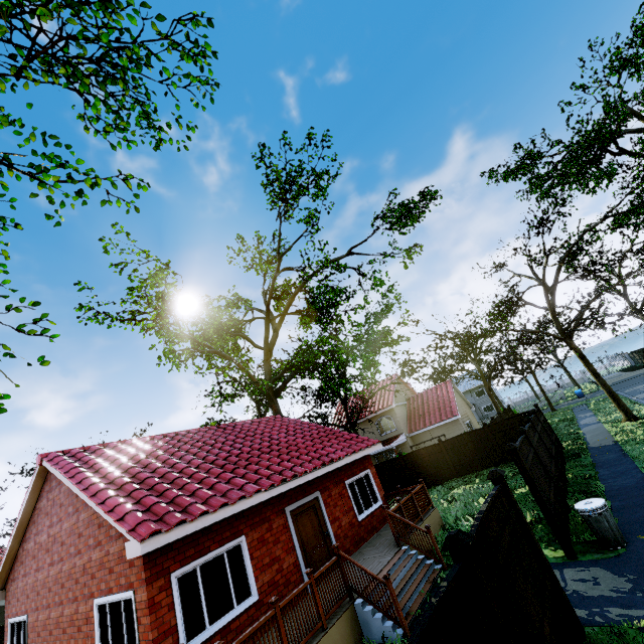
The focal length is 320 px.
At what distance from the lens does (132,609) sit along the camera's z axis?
6.66 m

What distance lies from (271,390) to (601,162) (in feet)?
119

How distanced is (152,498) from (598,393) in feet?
153

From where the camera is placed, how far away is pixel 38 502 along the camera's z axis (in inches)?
413

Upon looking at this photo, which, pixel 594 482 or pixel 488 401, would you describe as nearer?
pixel 594 482

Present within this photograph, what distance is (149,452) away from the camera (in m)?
10.7

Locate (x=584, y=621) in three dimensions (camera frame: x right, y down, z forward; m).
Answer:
(4.50, 5.14, 5.53)

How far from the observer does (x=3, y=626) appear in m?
15.0

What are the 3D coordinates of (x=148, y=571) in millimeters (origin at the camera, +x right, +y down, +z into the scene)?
(-3550, 5094, 6586)

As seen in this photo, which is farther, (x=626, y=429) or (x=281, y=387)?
(x=281, y=387)

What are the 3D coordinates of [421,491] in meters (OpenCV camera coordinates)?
(3.89, 6.66, 12.64)

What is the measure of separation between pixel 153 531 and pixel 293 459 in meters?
5.37

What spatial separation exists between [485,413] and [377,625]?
6096cm

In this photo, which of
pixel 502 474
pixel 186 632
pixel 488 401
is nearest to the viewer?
pixel 502 474

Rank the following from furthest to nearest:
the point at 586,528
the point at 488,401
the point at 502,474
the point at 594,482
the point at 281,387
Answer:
1. the point at 488,401
2. the point at 281,387
3. the point at 594,482
4. the point at 586,528
5. the point at 502,474

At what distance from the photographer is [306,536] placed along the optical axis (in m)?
9.95

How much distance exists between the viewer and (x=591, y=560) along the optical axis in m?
7.11

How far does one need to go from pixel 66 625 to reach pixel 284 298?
1058 inches

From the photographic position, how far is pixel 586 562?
7.09 meters

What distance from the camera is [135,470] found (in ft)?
30.0

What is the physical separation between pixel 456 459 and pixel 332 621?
15.7 m

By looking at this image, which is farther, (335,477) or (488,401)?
(488,401)

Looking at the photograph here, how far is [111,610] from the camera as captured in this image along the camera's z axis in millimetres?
7141
